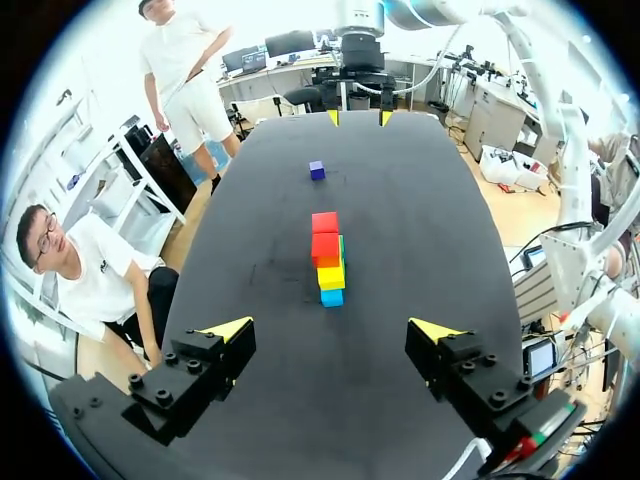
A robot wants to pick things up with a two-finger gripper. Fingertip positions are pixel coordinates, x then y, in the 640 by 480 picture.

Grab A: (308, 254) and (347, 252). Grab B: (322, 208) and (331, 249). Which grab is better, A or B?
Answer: A

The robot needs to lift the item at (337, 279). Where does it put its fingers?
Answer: [[307, 254], [348, 251]]

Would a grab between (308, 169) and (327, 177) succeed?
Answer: Yes

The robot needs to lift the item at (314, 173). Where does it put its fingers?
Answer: [[307, 174], [328, 171]]

